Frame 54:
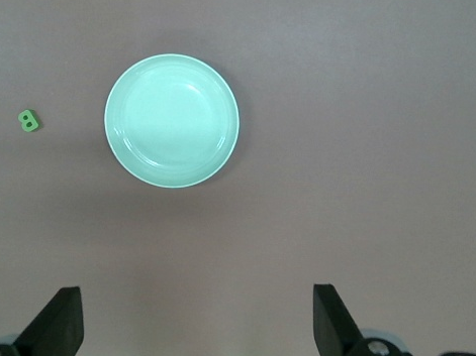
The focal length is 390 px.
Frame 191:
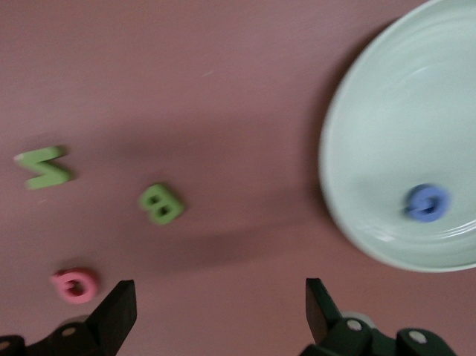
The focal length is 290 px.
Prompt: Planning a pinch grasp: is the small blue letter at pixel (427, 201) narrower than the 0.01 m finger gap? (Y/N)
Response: N.

